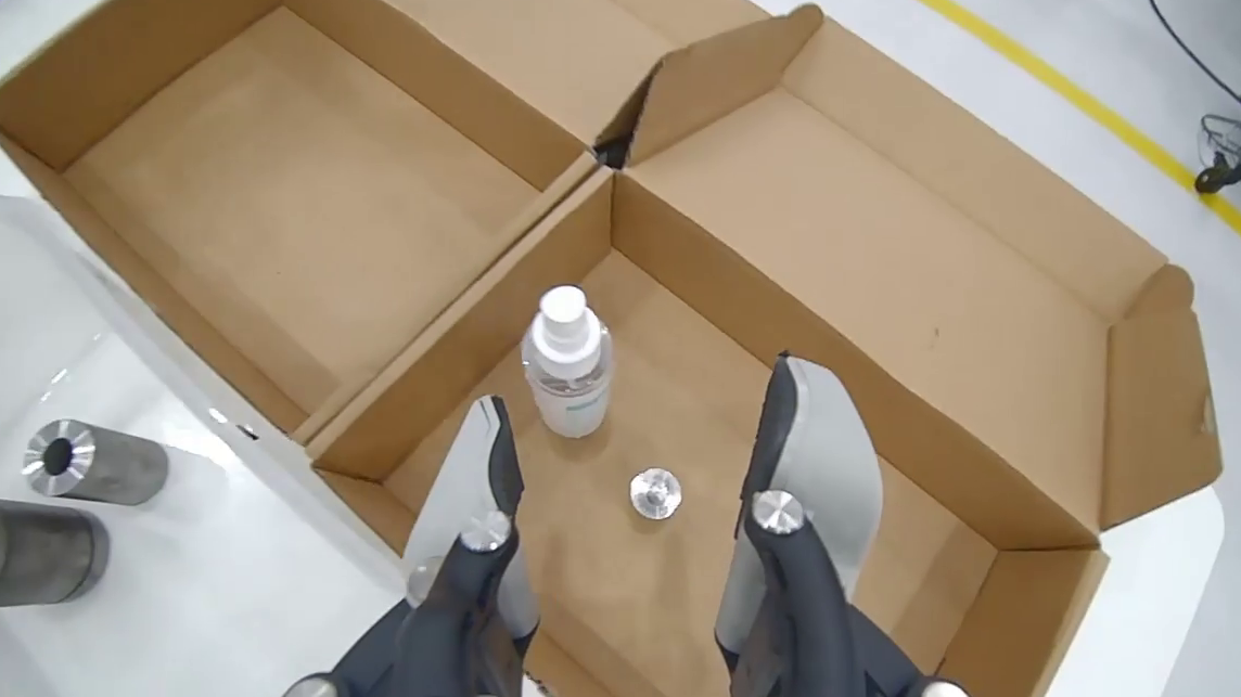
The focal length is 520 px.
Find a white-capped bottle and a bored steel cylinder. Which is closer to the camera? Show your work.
White-capped bottle: pixel (568, 375), depth: about 20.9 cm
Bored steel cylinder: pixel (96, 467), depth: about 23.7 cm
Depths: 20.9 < 23.7
Closer to the camera: white-capped bottle
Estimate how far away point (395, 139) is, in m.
0.349
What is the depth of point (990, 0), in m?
1.425
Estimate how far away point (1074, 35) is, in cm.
142.0
